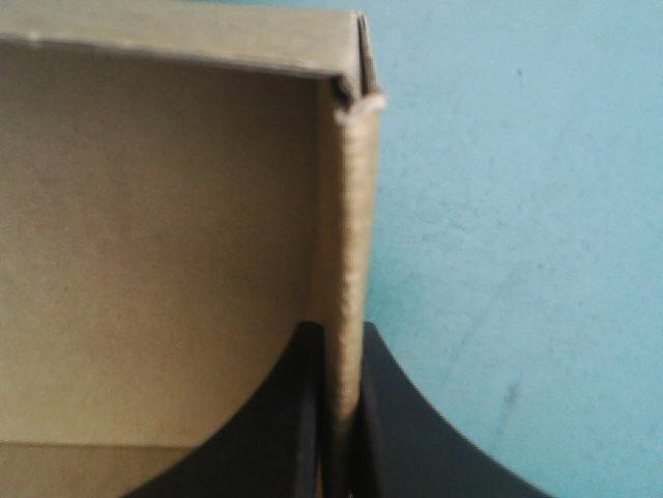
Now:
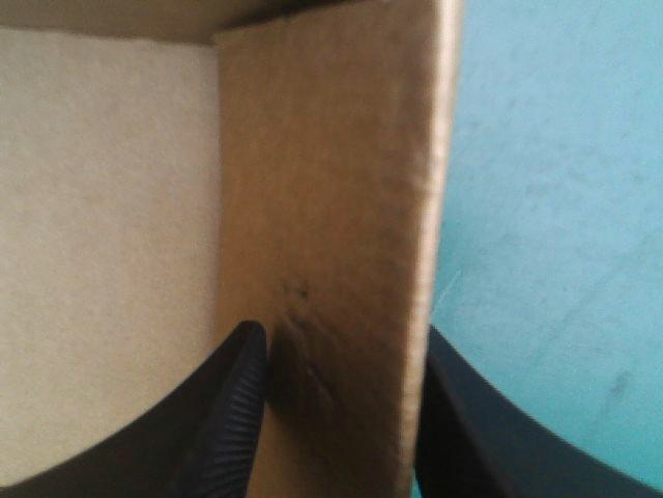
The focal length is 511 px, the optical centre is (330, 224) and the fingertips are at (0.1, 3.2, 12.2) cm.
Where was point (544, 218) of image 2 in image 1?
[437, 259]
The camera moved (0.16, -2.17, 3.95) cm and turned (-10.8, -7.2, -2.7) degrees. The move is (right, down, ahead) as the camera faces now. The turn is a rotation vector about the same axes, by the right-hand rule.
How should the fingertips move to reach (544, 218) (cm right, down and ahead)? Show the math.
In image 1: (437, 259)
Lens distortion: small
Corrected for the turn = (437, 259) rotated by (10.8, 7.2, 2.7) degrees = (507, 169)
Parallax in y = 169 - 218 = -49 px
Pixels from centre = 169 - 224 = -55 px
Depth = (focal length * move down - pixels from centre * move ahead) / parallax = (511 * (-2.17) - (-55) * 3.95) / (-49) = (-1108.87 - (-217.25)) / (-49) = -891.62 / (-49) = 18.2 cm
Right of the camera = (x - centre x) * depth / focal length = (544 - 330) * 18.2 / 511 = 7.6 cm
Down from the camera = (y - centre y) * depth / focal length = (218 - 224) * 18.2 / 511 = -0.2 cm
From the fingertips = (right, down, depth) - fingertips = (7.6, -0.2, 18.2) - (0.1, 3.2, 12.2) = (7.5, -3.4, 6.0) cm
Would closing now pinch that exact spot? no
